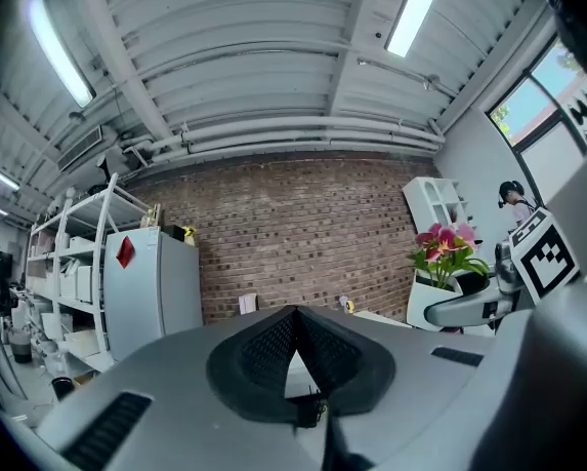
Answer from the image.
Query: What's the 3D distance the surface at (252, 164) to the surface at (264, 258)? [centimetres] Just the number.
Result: 108.0
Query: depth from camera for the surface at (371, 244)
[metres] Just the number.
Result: 1.467
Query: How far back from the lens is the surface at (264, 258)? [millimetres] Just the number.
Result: 1372
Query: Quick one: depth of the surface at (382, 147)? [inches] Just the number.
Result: 70.1
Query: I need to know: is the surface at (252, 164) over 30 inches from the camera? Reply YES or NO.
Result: YES
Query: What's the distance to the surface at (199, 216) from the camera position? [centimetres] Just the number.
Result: 144.8
